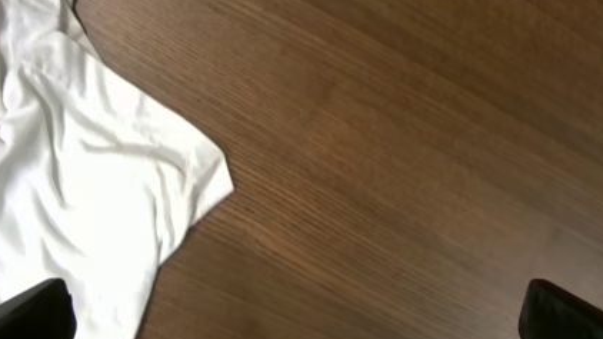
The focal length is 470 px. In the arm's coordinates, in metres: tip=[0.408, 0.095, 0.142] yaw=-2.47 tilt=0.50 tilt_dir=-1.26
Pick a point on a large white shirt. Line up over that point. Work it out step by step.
Large white shirt: at (29, 178)
Going straight down, the gripper lands at: (243, 205)
Gap right in the picture ≈ -0.102 m
Gap up in the picture ≈ 0.015 m
Picture right, in the arm's axes = (cos(yaw), sin(yaw)) = (cos(-2.47), sin(-2.47)) = (-0.783, -0.622)
Picture up, in the arm's axes = (-sin(yaw), cos(yaw)) = (0.622, -0.783)
Move = gap right · picture right + gap up · picture up = -0.102 · (-0.783, -0.622) + 0.015 · (0.622, -0.783) = (0.089, 0.052) m
Goal = tip + move = (0.408, 0.095) + (0.089, 0.052) = (0.497, 0.147) m
Distance to move = √(0.089² + 0.052²) = 0.103 m
Already lined up (within 0.02 m)? 0.103 ≥ 0.02, so no
